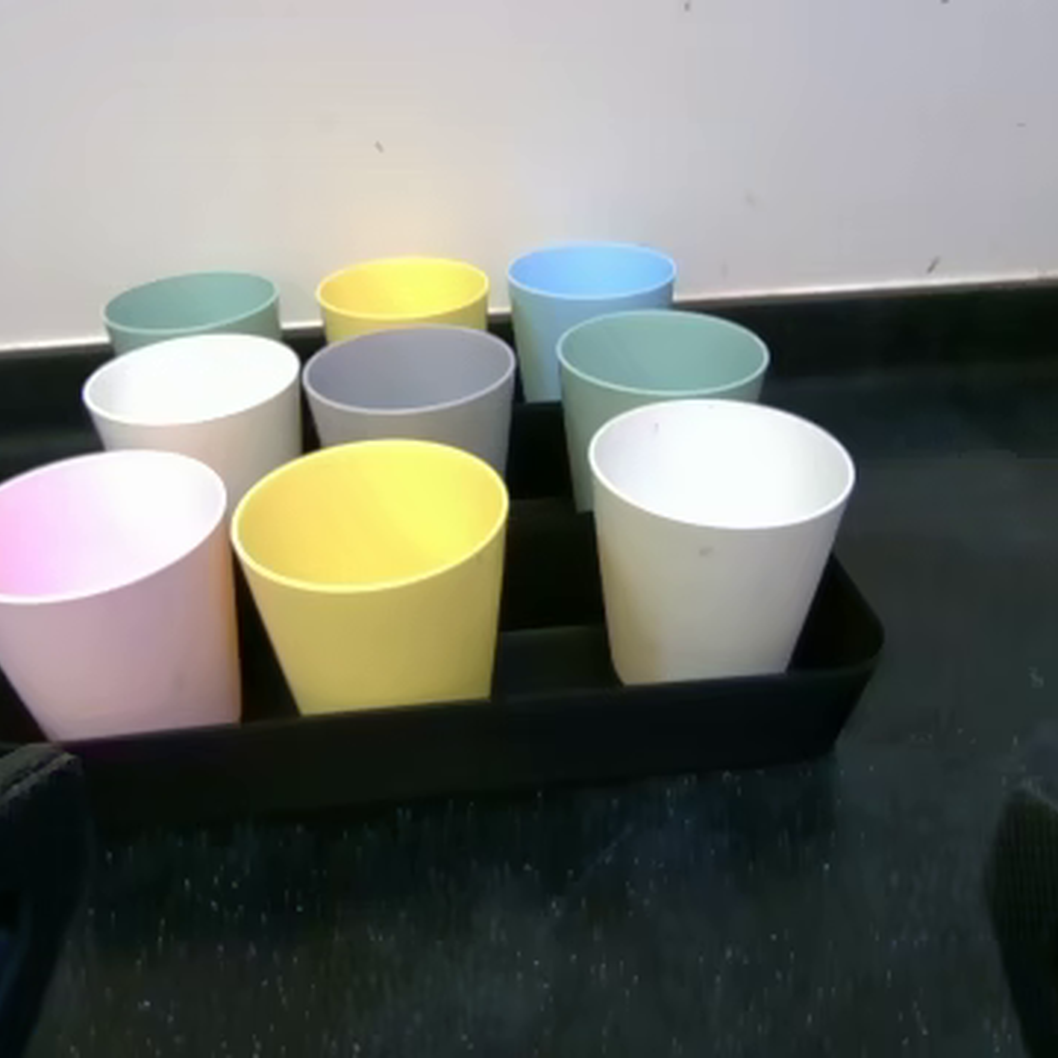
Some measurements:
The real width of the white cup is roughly 6.6 cm.
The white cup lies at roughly 24.8 cm from the camera.
